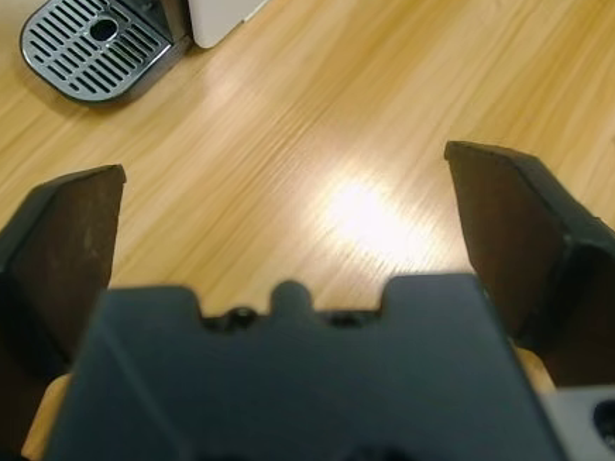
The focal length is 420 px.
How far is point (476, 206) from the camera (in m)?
0.110
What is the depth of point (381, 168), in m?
0.325
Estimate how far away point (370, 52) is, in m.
0.346
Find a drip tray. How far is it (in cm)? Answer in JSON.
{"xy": [89, 47], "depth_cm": 28.6}
